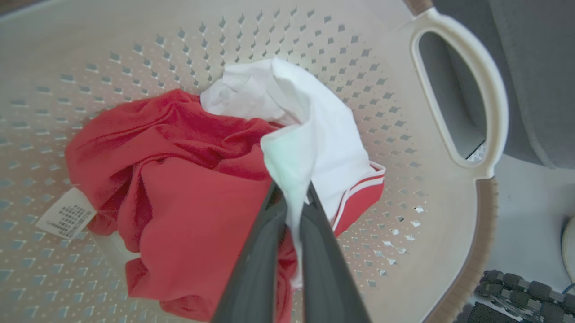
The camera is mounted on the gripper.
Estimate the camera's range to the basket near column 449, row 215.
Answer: 15.3 centimetres
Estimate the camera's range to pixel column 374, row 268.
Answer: 17.6 centimetres
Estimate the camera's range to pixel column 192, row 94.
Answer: 16.8 centimetres
